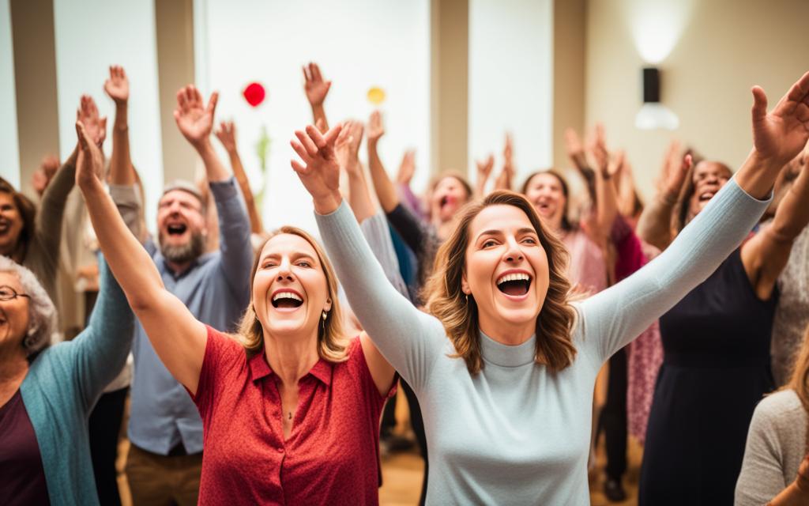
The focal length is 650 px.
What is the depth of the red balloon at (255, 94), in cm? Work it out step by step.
Endpoints: (254, 81), (254, 107)
True size ≈ 17.7 cm
Apparent size = 107 - 81 = 26 px
Depth = focal length × true size / apparent size = 650 × 17.7 / 26 = 442.5 cm
